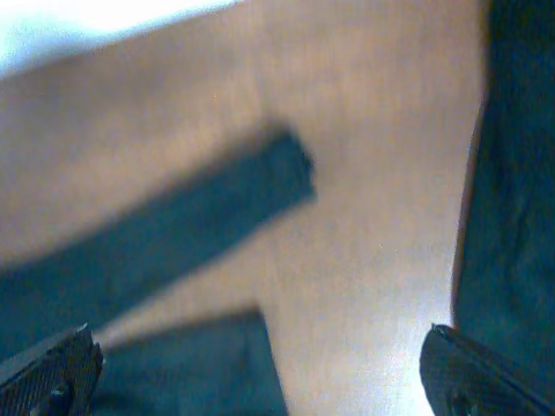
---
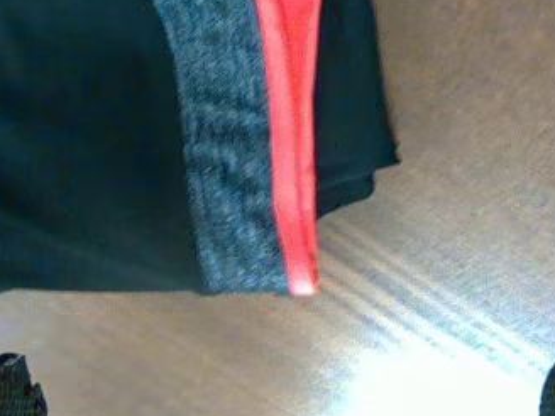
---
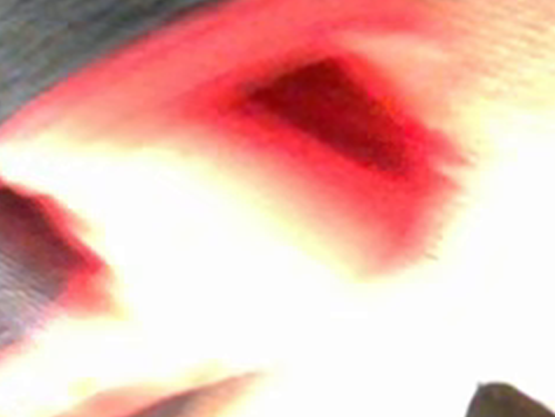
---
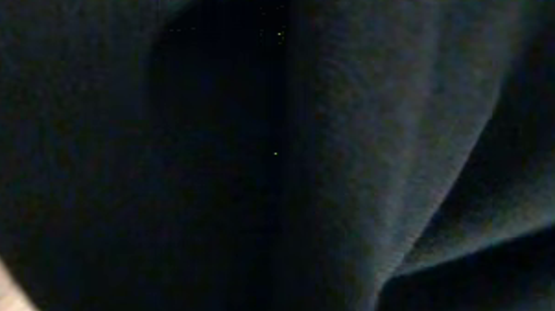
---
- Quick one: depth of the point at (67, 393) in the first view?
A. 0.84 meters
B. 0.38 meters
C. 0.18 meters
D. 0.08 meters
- D. 0.08 meters
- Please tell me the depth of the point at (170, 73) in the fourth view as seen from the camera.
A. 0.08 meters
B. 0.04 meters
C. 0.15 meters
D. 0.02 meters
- C. 0.15 meters
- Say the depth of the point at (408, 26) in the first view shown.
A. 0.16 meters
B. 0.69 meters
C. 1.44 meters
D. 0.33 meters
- D. 0.33 meters
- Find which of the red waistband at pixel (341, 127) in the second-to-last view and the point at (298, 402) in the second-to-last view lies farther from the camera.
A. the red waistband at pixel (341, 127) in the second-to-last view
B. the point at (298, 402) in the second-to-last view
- B. the point at (298, 402) in the second-to-last view
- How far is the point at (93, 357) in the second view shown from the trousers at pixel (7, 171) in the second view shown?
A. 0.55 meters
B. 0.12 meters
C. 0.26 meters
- B. 0.12 meters
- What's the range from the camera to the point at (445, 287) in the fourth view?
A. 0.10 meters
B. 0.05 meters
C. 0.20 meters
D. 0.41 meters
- C. 0.20 meters
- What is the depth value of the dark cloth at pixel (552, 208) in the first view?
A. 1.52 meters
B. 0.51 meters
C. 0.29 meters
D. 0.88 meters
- C. 0.29 meters
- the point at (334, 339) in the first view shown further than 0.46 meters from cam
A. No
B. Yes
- A. No
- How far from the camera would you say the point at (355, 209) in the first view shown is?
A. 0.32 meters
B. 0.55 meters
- A. 0.32 meters
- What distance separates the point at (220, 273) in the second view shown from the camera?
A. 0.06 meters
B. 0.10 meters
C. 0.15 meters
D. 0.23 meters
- D. 0.23 meters
